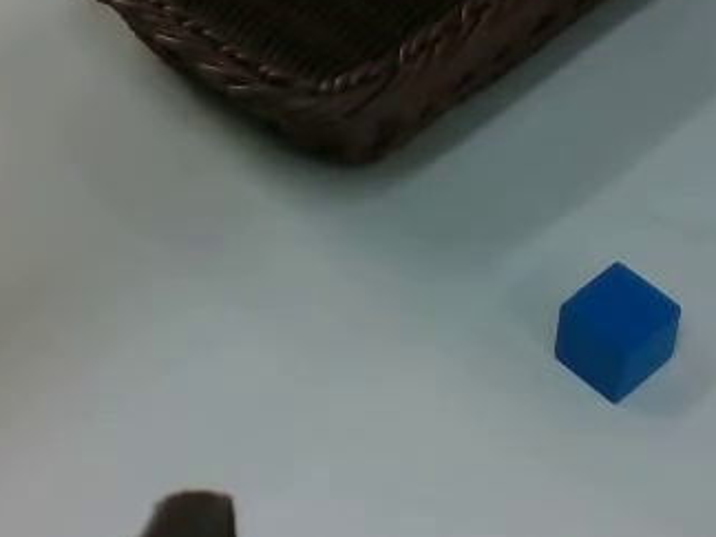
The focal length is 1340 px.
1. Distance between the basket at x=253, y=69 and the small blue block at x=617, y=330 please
158 millimeters.
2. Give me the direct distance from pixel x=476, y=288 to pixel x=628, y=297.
63 millimeters.
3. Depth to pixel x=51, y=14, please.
625 millimeters.
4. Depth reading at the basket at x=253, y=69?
486 millimeters.
